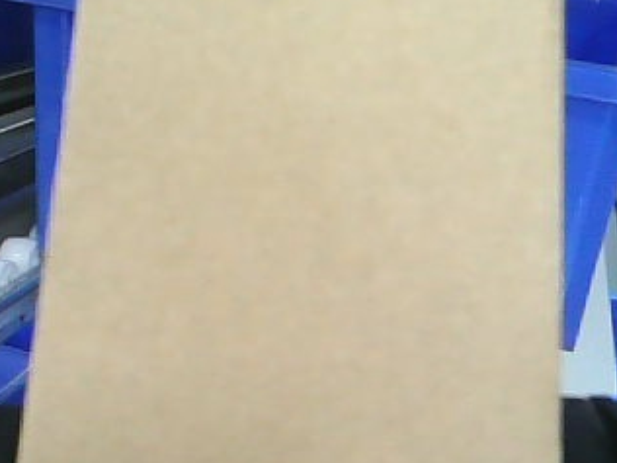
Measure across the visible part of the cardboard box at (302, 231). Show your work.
Physical size ≈ 4.5 cm
Opposite edges: (51, 231), (561, 233)
Size in pixels = √((561 - 51)² + (233 - 231)²) = 510 px
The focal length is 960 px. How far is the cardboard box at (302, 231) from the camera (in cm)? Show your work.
Depth = focal length × physical size / size in pixels = 960 × 4.5 / 510 = 8.5 cm
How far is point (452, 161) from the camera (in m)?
0.09
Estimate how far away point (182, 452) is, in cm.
8.4
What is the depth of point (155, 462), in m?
0.08
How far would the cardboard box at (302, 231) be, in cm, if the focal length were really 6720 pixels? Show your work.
Depth = focal length × physical size / size in pixels = 6720 × 4.5 / 510 = 59.3 cm
